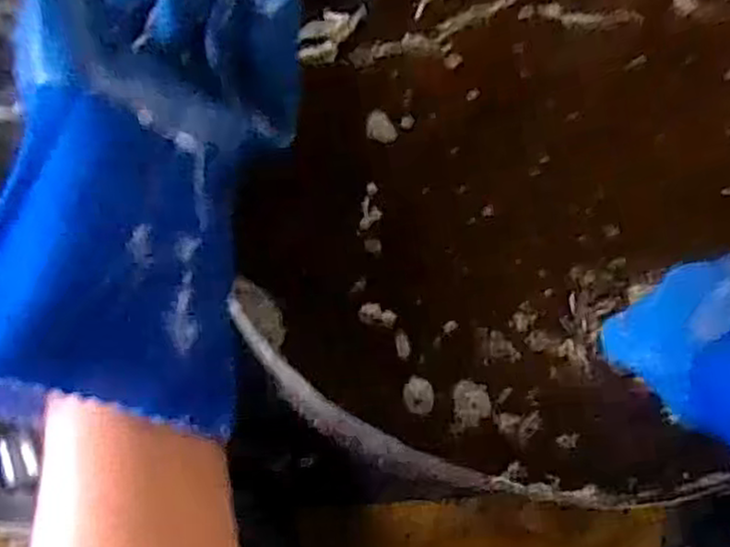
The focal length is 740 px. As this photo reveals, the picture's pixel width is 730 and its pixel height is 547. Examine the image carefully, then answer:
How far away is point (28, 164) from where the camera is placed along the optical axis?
252 millimetres

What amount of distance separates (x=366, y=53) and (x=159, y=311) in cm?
34.5

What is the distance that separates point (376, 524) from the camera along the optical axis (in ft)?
2.561

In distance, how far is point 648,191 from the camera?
22.30 inches

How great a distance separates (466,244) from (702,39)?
0.239 meters

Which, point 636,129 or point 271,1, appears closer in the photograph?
point 271,1

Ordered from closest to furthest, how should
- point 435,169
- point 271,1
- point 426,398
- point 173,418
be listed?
point 173,418 → point 271,1 → point 426,398 → point 435,169

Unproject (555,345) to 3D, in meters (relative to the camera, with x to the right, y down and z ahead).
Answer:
(0.131, 0.052, 0.512)

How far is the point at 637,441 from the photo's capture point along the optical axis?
1.595 ft

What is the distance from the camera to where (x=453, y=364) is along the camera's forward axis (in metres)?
0.500

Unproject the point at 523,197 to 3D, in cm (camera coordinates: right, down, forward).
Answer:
(11.4, -5.3, 55.1)

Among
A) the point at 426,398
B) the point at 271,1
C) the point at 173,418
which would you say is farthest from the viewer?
the point at 426,398

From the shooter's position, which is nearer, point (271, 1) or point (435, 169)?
point (271, 1)

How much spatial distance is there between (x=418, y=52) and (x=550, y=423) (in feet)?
0.915

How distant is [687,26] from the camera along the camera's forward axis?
22.99 inches

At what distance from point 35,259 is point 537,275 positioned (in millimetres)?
373

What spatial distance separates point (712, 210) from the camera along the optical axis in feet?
1.853

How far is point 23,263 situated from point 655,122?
1.579 feet

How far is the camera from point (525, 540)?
792 millimetres

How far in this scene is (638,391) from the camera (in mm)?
495

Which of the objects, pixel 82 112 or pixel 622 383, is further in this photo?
pixel 622 383

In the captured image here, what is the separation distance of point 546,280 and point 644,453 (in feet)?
0.445

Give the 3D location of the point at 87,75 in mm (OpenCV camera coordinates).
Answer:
(-101, -70, 274)
